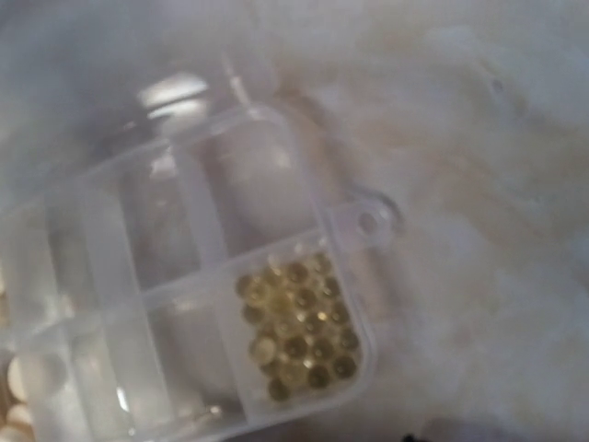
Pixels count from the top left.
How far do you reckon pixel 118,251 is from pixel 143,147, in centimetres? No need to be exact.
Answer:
Roughly 3cm in a straight line.
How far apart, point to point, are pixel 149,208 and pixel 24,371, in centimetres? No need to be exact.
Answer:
Roughly 6cm in a straight line.
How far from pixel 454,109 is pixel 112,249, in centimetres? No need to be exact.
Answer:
Around 10cm, point to point.
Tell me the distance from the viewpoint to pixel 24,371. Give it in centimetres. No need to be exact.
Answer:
I'd say 12cm.
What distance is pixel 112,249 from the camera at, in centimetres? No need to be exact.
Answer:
Roughly 12cm.
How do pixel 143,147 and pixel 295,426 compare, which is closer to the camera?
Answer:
Pixel 295,426 is nearer the lens.
